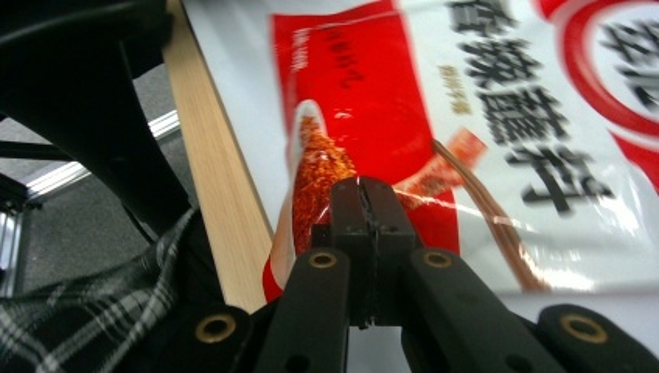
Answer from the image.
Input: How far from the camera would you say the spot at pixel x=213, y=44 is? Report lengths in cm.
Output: 20.5
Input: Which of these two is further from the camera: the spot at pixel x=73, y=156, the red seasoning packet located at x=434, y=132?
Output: spot at pixel x=73, y=156
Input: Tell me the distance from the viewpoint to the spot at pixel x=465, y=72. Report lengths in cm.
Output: 14.8
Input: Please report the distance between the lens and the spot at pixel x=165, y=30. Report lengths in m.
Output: 0.238
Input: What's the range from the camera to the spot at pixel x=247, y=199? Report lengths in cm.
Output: 15.7
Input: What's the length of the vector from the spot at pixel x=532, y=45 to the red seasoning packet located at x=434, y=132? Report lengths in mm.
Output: 65
